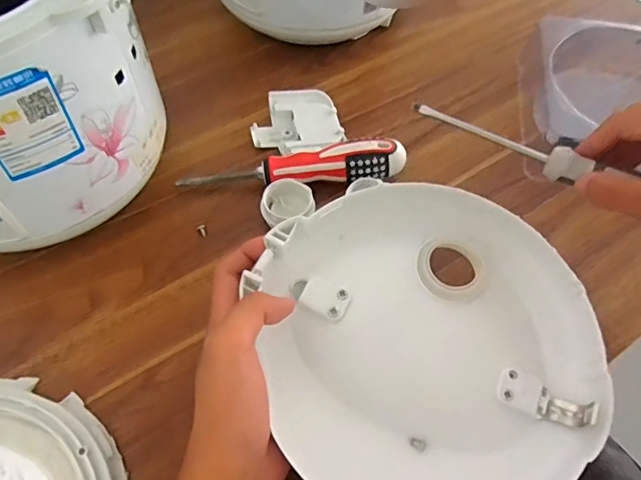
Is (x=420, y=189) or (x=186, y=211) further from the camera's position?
(x=186, y=211)

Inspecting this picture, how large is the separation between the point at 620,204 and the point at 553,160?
54 millimetres

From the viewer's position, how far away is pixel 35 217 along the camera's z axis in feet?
1.058

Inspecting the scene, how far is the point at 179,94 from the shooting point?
470 mm

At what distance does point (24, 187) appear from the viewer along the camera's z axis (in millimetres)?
300

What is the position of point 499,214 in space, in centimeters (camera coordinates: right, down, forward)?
(11.9, -1.7, 32.7)

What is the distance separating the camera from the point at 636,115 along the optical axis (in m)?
0.292

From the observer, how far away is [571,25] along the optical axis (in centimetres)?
46.1

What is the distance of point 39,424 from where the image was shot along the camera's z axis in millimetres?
295

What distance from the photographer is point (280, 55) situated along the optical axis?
501mm

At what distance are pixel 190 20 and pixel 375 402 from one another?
429 mm

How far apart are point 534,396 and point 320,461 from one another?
13.2cm

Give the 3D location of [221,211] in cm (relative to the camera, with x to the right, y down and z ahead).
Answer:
(-8.0, -2.3, 40.0)

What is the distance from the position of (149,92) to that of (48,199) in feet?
0.341

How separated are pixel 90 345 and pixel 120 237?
85 mm

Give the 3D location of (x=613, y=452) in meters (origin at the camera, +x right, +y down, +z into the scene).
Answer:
(0.280, 0.203, 0.469)

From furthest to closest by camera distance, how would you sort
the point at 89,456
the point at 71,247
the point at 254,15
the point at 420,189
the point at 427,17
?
the point at 427,17 → the point at 254,15 → the point at 71,247 → the point at 420,189 → the point at 89,456

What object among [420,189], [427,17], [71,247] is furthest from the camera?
[427,17]

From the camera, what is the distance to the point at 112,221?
1.284ft

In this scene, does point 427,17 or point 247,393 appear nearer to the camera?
point 247,393

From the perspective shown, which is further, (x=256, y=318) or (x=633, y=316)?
(x=633, y=316)

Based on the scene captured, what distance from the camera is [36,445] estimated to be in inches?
11.44

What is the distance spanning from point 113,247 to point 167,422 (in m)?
0.140
